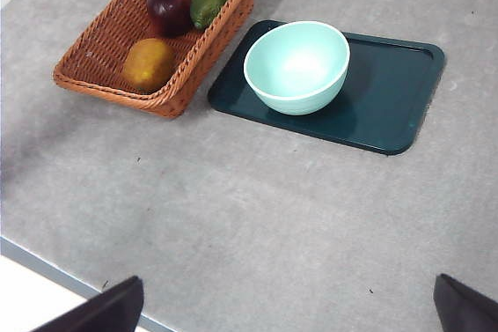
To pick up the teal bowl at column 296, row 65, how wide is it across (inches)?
4.6 in

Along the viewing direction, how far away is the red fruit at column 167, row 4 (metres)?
0.531 m

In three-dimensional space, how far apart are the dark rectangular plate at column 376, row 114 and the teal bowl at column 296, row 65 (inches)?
4.7 in

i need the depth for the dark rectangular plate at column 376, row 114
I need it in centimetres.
45.2 cm

